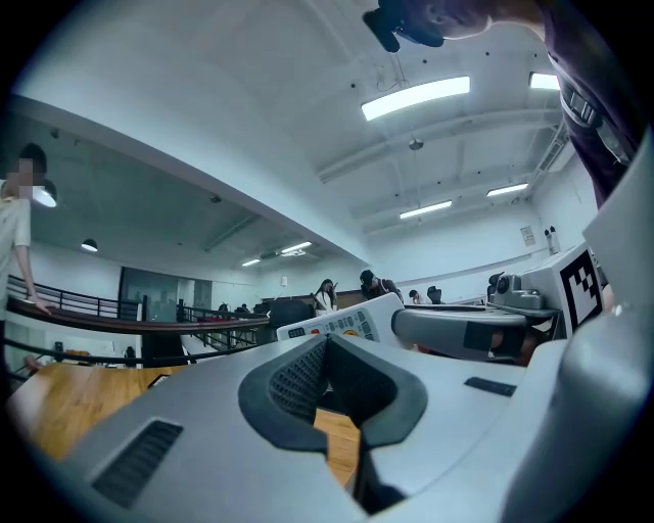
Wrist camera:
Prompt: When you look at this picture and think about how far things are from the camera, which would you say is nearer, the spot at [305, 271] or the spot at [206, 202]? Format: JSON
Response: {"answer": "spot at [206, 202]"}

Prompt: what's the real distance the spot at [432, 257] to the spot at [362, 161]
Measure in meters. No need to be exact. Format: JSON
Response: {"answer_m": 3.5}

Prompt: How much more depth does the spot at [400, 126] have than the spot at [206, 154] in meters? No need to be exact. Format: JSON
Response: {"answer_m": 1.0}

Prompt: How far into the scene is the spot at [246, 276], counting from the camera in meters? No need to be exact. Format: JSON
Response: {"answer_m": 6.2}

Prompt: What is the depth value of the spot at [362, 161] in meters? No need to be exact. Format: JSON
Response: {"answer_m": 2.6}

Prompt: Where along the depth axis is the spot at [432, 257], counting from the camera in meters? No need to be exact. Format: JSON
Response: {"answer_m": 4.2}

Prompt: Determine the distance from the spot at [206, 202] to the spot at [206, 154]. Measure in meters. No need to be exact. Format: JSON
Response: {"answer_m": 2.7}

